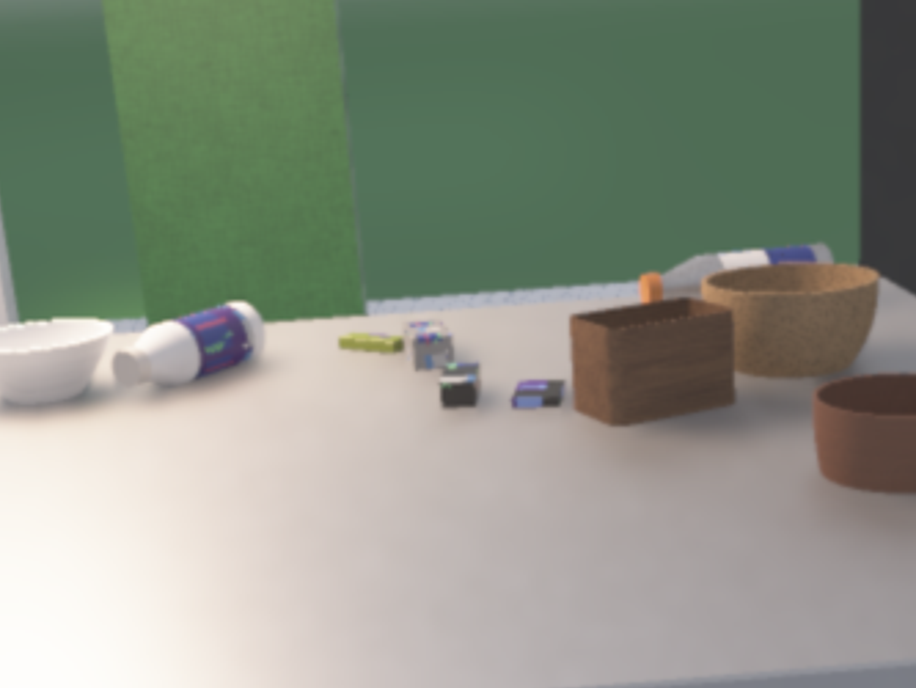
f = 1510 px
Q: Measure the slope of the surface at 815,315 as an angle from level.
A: 85°
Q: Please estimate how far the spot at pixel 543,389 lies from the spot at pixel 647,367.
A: 11.0 centimetres
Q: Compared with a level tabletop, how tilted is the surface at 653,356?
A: 90°
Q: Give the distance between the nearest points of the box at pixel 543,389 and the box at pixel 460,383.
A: 2.7 centimetres
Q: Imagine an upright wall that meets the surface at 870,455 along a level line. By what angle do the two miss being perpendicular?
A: 85°
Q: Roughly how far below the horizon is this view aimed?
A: 12°
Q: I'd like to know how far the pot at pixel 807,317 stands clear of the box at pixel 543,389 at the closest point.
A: 11.9 centimetres
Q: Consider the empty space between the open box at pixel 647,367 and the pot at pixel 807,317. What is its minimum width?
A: 3.2 centimetres
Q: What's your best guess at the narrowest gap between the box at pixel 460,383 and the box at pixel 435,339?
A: 7.4 centimetres
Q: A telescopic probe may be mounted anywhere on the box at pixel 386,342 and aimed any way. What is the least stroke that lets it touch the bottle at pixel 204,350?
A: 6.7 centimetres
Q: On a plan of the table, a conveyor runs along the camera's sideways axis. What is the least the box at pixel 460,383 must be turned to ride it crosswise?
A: 5°
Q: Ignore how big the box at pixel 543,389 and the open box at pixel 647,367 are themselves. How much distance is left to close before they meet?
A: 1.1 centimetres
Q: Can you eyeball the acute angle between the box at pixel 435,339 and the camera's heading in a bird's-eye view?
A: 8°
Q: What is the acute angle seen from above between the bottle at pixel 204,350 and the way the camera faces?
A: 33°
